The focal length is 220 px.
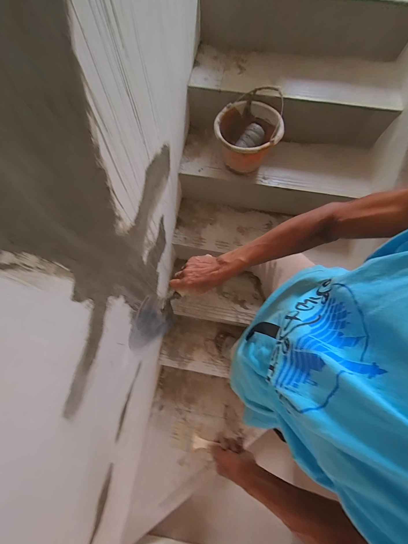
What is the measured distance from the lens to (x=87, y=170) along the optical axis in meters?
0.366

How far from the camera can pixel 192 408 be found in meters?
1.278

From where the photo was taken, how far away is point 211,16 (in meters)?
0.865

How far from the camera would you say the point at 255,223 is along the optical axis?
1087 mm

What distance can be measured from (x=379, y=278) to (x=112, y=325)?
549mm

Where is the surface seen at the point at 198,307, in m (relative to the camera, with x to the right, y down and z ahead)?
(-0.030, 0.181, 1.113)

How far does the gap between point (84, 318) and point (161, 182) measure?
1.667 feet

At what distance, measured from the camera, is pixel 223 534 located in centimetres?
122.9

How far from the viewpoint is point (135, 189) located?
55.5cm

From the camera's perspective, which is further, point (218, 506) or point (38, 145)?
point (218, 506)

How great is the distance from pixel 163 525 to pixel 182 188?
1.783m

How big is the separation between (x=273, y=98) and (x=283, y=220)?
49.1 centimetres

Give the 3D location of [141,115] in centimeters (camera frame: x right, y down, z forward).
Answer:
(-14.4, -36.1, 51.1)

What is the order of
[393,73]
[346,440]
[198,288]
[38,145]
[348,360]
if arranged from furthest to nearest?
[393,73]
[198,288]
[38,145]
[348,360]
[346,440]

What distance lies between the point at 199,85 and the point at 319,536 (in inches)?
49.91

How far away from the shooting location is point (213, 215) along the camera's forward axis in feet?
3.690

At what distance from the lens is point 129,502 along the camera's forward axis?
1075 mm

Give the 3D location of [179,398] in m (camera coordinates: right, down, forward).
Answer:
(-0.146, 0.736, 1.291)

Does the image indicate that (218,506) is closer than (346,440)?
No

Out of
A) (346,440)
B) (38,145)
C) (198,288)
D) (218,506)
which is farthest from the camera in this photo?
(218,506)

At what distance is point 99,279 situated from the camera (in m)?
0.456

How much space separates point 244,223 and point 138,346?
0.798 metres

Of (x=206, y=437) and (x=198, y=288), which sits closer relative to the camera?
(x=198, y=288)
